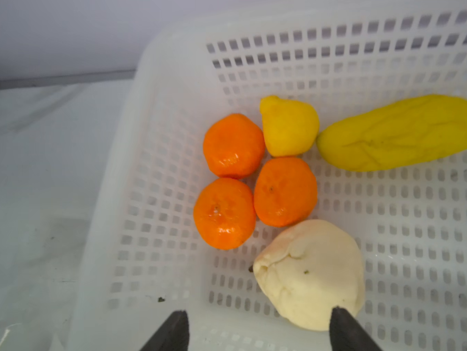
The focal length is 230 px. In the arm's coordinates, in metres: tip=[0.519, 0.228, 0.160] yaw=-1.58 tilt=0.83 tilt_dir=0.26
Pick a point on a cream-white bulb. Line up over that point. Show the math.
Cream-white bulb: pixel (309, 271)
Where the gripper would land: (283, 300)
Error right in the image ≈ 0.020 m
Error up in the image ≈ 0.017 m
Image right, in the arm's axes = (cos(yaw), sin(yaw)) = (cos(-1.58), sin(-1.58)) = (-0.009, -1.000)
Image up, in the arm's axes = (-sin(yaw), cos(yaw)) = (1.000, -0.009)
Move = error right × image right + error up × image up = 0.020 × (-0.009, -1.000) + 0.017 × (1.000, -0.009) = (0.017, -0.020) m
New position = tip + move = (0.519, 0.228) + (0.017, -0.020) = (0.536, 0.208) m
Length of the move = √(0.017² + (-0.020)²) = 0.026 m
Lined up already (within 0.02 m)? 0.026 ≥ 0.02, so no
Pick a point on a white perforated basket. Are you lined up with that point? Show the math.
White perforated basket: pixel (431, 239)
Where the gripper would land: (283, 300)
Error right in the image ≈ 0.119 m
Error up in the image ≈ 0.040 m
Image right, in the arm's axes = (cos(yaw), sin(yaw)) = (cos(-1.58), sin(-1.58)) = (-0.009, -1.000)
Image up, in the arm's axes = (-sin(yaw), cos(yaw)) = (1.000, -0.009)
Move = error right × image right + error up × image up = 0.119 × (-0.009, -1.000) + 0.040 × (1.000, -0.009) = (0.039, -0.119) m
New position = tip + move = (0.519, 0.228) + (0.039, -0.119) = (0.558, 0.109) m
Length of the move = √(0.039² + (-0.119)²) = 0.125 m
Lined up (within 0.02 m)? 0.125 ≥ 0.02, so no
